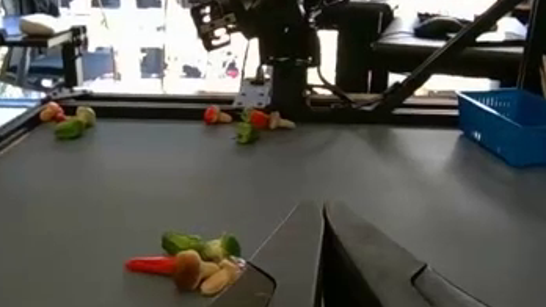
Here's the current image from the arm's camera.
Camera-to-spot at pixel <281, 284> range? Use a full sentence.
In this image, the depth of the spot at pixel <281, 284> is roughly 6.8cm.
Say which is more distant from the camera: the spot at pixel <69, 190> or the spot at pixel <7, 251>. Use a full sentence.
Comparing how far the spot at pixel <69, 190> and the spot at pixel <7, 251> are from the camera, the farther is the spot at pixel <69, 190>.
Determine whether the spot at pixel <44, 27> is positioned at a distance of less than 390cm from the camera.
yes
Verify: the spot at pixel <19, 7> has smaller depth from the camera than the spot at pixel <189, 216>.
no
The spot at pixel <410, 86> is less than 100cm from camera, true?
yes
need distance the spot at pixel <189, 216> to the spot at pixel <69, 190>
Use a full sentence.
Taking depth into account, the spot at pixel <189, 216> and the spot at pixel <69, 190> are 14.0cm apart.
